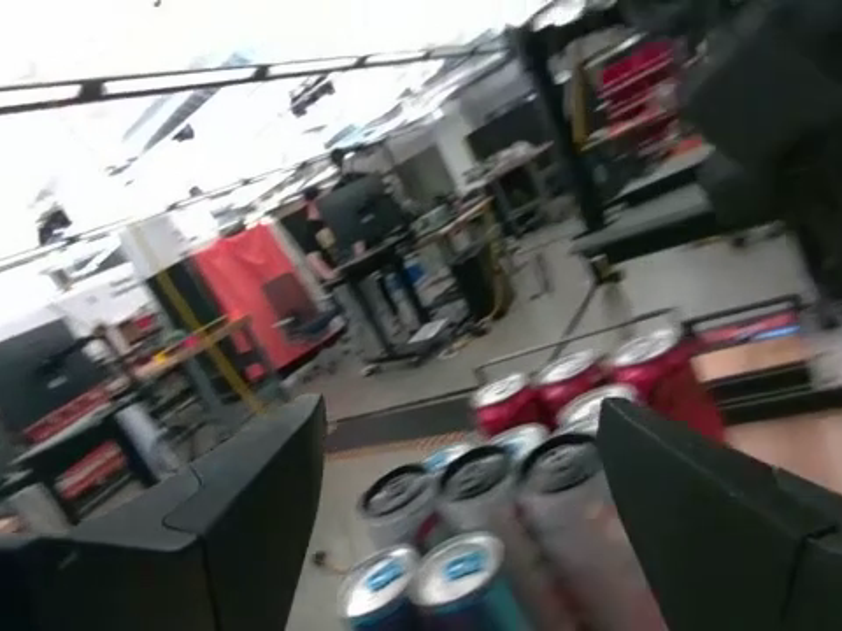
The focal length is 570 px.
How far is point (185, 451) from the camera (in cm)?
340.3
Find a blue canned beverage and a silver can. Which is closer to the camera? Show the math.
Blue canned beverage: pixel (463, 596), depth ~ 28.2 cm
Silver can: pixel (397, 507), depth ~ 35.8 cm
Depths: 28.2 < 35.8
Closer: blue canned beverage
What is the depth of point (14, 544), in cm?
3.5
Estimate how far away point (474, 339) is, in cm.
439.3
